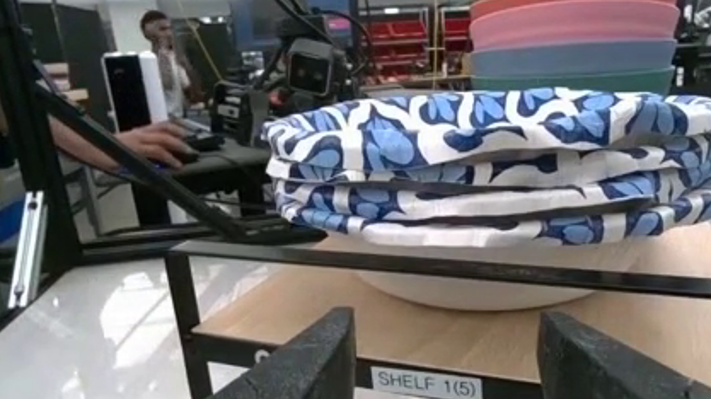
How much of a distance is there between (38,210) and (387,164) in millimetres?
693

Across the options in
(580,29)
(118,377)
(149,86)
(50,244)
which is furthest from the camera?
(149,86)

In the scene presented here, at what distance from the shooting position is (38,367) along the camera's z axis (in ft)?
1.759

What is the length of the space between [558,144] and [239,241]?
650 millimetres

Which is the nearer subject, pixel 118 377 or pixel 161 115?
pixel 118 377

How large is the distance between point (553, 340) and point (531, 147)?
2.93 inches

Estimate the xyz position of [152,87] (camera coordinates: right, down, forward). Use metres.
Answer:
(-0.683, -0.375, 1.967)

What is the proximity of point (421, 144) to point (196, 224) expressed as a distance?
28.46 inches

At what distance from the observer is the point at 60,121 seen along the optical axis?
0.767m

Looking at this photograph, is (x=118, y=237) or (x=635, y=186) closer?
(x=635, y=186)

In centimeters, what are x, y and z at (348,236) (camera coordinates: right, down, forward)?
(-0.2, 1.3, 18.9)

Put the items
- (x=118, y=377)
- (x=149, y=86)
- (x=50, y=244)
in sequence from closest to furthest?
(x=118, y=377), (x=50, y=244), (x=149, y=86)

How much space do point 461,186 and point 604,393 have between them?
96mm

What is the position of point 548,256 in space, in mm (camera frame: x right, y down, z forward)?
(63, 19, 175)

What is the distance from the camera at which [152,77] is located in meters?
1.962

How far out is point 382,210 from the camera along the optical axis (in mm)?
178

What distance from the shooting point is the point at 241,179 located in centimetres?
115.0

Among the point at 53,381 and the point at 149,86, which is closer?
the point at 53,381

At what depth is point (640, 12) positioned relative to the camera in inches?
14.88

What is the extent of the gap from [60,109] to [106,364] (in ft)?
1.233

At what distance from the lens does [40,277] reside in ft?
2.414

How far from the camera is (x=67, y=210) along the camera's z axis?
0.775m

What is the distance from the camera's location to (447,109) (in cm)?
17.0
